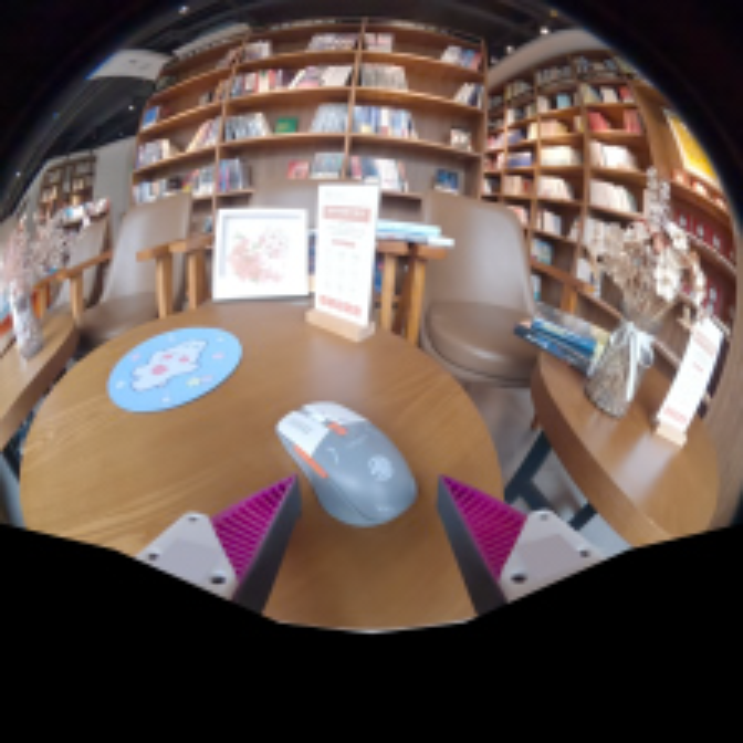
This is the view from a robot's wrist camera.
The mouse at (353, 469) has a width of 2.5 in.
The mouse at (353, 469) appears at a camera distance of 7.3 in.
